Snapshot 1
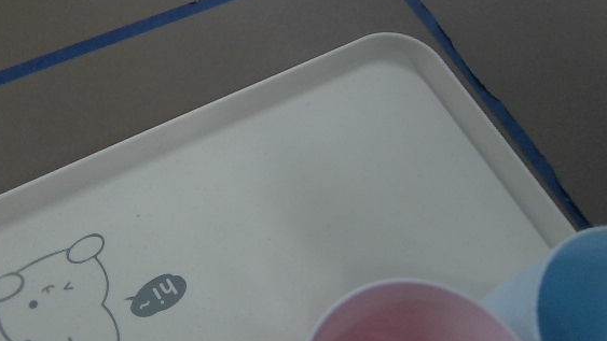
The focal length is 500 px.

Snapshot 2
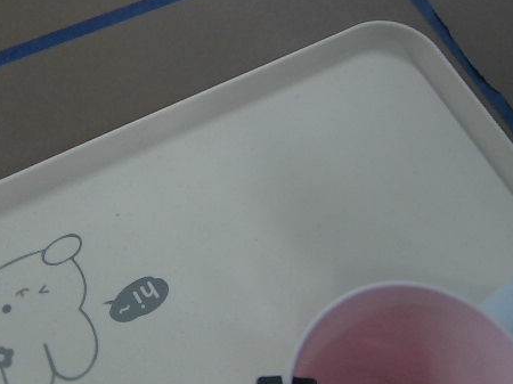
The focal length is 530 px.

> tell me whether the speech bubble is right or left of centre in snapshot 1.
Left.
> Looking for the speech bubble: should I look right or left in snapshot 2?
Left.
